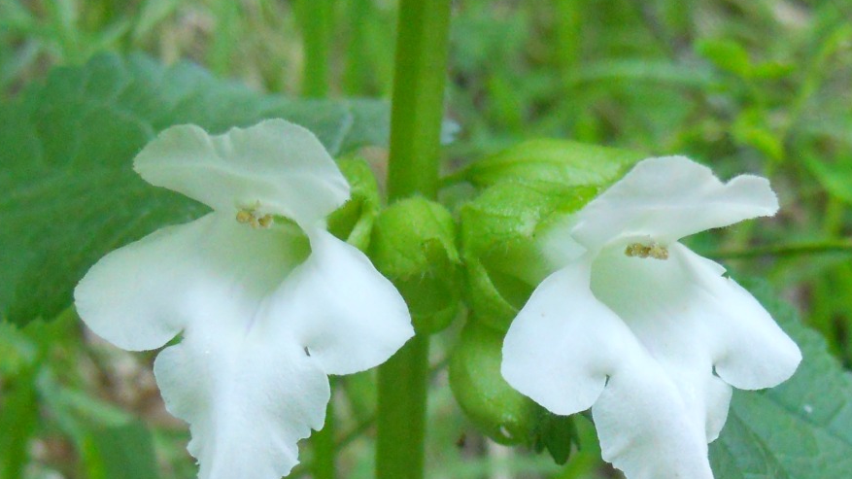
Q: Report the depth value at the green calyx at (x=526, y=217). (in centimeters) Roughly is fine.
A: Roughly 13 centimeters.
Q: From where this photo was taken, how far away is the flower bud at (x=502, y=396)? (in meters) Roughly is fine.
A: Roughly 0.12 meters.
